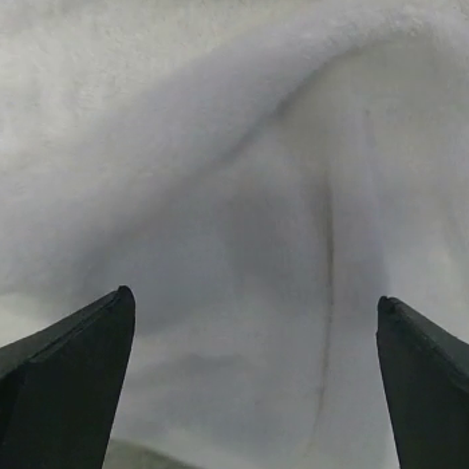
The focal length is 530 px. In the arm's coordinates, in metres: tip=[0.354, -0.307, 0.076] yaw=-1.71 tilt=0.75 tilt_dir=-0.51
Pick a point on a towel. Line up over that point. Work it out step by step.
Towel: at (268, 123)
Where the gripper would land: (212, 263)
Gap right in the picture ≈ 0.021 m
Gap up in the picture ≈ 0.052 m
Picture right, in the arm's axes = (cos(yaw), sin(yaw)) = (cos(-1.71), sin(-1.71)) = (-0.139, -0.990)
Picture up, in the arm's axes = (-sin(yaw), cos(yaw)) = (0.990, -0.139)
Move = gap right · picture right + gap up · picture up = 0.021 · (-0.139, -0.990) + 0.052 · (0.990, -0.139) = (0.049, -0.028) m
Target = tip + move = (0.354, -0.307) + (0.049, -0.028) = (0.403, -0.335) m
Length of the move = √(0.049² + (-0.028)²) = 0.056 m
Already lined up (within 0.02 m)? 0.056 ≥ 0.02, so no
